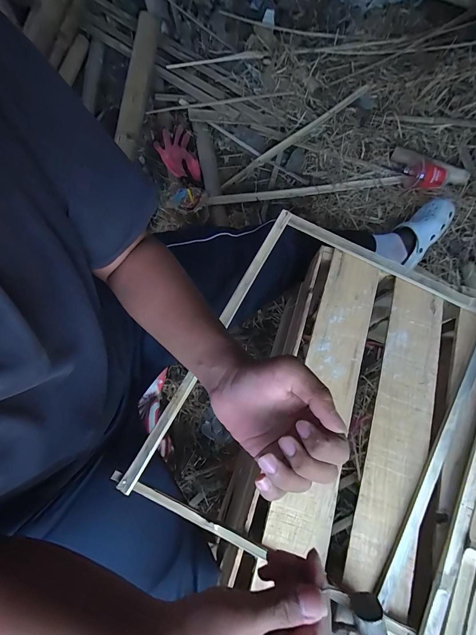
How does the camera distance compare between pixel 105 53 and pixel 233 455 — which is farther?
pixel 105 53

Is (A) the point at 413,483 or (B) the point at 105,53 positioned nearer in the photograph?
(A) the point at 413,483

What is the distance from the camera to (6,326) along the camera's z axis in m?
0.218

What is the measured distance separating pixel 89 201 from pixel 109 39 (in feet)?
3.751

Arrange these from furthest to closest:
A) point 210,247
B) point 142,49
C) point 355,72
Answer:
point 355,72 → point 142,49 → point 210,247

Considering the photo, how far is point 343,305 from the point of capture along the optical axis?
1.757 ft

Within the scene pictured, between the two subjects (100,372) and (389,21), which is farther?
(389,21)

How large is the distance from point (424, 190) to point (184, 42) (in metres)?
0.943

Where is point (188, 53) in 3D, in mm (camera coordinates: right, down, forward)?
(-168, -898, 1046)

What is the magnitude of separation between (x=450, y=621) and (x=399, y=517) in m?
0.115

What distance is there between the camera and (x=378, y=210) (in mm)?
949

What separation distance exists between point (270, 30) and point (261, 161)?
537 millimetres

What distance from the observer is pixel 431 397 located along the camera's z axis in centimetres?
50.0

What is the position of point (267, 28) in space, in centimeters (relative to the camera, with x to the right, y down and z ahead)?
(10.9, -104.7, 111.7)

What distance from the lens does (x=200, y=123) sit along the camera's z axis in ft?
3.247

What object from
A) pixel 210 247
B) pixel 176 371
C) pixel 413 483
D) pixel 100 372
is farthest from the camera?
pixel 176 371

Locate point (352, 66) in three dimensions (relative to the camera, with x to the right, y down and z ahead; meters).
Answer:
(0.408, -0.896, 1.099)

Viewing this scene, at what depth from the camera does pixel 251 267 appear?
528mm

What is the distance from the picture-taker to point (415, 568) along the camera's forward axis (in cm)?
42.6

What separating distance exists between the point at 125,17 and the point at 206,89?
1.195 ft

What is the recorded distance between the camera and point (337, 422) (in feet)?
0.760

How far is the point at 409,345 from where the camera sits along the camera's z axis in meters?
0.517

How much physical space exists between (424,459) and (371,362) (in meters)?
0.372
